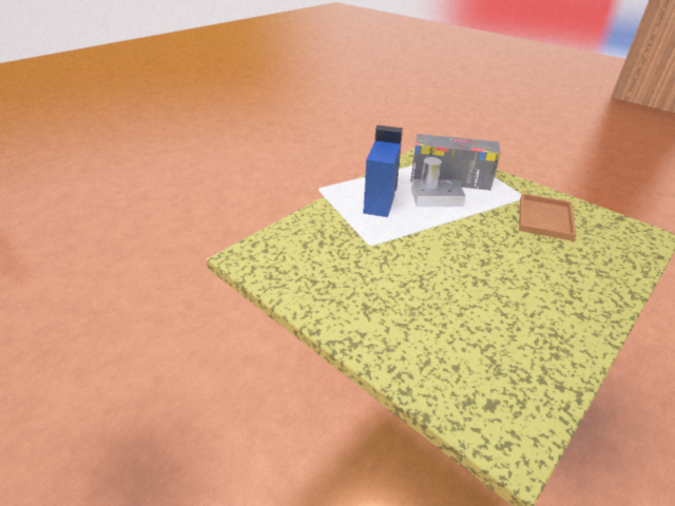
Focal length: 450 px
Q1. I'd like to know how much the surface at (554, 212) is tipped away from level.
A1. 0°

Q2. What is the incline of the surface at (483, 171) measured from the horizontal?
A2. 90°

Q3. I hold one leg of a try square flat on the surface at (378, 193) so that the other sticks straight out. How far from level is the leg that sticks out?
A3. 0°

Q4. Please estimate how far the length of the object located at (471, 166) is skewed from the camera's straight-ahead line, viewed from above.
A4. 80°

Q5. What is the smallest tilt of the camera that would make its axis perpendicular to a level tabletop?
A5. 52°

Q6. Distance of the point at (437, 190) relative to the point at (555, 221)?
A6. 0.259 m

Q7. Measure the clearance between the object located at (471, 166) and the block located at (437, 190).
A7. 0.012 m

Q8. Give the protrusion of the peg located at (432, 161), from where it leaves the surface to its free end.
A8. 0.060 m

